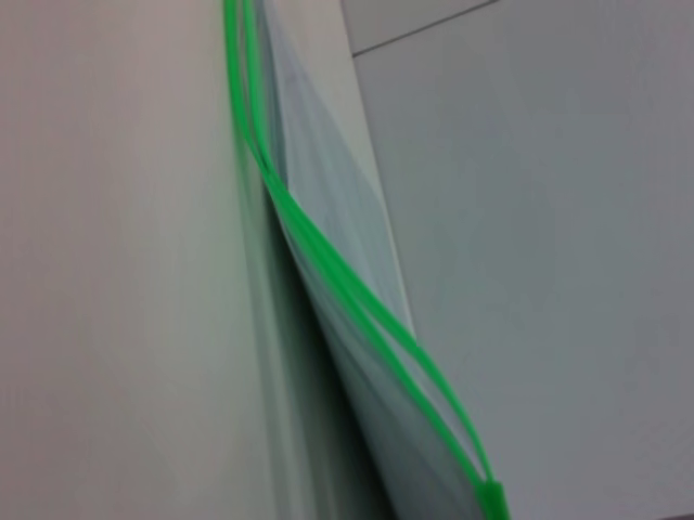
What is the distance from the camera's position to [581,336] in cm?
43.3

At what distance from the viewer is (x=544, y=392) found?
43.6 centimetres

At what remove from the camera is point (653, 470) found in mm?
409

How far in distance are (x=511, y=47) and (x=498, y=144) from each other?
82mm

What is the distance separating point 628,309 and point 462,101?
197mm

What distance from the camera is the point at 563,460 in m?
0.430

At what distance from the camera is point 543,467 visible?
17.00 inches

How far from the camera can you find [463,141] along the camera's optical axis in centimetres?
49.6

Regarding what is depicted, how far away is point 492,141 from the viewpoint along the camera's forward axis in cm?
48.6

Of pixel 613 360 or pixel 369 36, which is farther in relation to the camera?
pixel 369 36

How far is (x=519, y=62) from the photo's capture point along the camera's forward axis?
1.634 ft

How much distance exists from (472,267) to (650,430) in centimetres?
15.3

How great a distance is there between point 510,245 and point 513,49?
0.511 ft

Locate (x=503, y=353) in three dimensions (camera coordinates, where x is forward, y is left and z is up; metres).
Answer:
(0.449, -0.102, -0.063)

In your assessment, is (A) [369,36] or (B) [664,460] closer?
(B) [664,460]

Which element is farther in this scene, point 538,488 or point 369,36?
point 369,36

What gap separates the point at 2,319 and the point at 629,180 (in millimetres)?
404

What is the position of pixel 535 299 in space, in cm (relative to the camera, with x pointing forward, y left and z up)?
(44.7, -12.3, -2.6)

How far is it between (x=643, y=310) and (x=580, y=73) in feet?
0.587

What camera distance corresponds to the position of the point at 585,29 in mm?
490

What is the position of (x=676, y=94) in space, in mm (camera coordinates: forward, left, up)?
(453, -220, 114)
